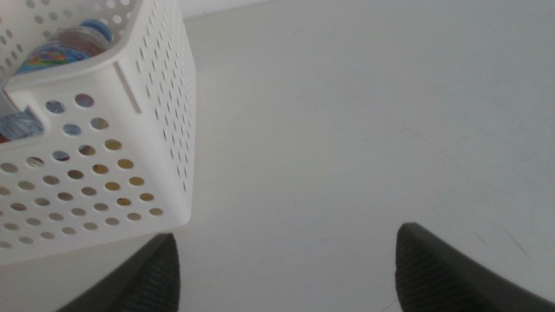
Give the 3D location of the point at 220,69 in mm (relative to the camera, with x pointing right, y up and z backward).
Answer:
(-67, 102, -466)

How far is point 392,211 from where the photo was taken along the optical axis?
0.270 m

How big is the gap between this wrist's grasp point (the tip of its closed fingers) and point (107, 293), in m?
0.054

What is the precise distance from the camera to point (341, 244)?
0.842 ft

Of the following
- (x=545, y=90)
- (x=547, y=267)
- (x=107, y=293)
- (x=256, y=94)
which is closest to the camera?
(x=107, y=293)

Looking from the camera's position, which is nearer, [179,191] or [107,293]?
[107,293]

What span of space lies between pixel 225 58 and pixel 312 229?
289 millimetres

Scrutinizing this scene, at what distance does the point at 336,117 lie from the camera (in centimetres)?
35.9

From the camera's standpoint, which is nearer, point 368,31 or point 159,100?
point 159,100

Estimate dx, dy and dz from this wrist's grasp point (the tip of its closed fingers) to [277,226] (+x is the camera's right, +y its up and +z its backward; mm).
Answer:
(-4, -19, -158)

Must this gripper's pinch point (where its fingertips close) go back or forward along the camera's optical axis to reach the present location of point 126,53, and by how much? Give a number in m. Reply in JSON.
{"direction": "forward", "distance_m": 0.065}

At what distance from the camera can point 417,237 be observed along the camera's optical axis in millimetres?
103

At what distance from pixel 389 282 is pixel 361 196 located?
7.0cm

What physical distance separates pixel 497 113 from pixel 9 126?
1.113ft

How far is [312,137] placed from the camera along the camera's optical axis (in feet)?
1.128

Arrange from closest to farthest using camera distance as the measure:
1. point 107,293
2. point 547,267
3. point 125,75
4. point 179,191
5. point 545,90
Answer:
1. point 107,293
2. point 125,75
3. point 547,267
4. point 179,191
5. point 545,90

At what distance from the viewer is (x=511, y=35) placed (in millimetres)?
411

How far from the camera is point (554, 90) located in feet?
1.095

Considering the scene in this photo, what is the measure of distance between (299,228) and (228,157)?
0.105 meters

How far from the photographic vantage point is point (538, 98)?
1.082 feet

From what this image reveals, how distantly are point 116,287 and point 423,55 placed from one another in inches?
15.70

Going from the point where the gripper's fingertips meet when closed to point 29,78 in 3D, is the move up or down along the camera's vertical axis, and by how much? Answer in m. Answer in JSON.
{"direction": "up", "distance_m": 0.066}

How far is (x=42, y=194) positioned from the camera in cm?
24.2

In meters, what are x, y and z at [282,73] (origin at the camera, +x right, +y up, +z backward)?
(0.005, 0.092, -0.436)

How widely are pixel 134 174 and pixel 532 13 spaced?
1.492ft

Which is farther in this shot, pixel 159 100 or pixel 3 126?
pixel 159 100

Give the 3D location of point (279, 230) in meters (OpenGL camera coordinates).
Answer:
(0.002, -0.053, -0.274)
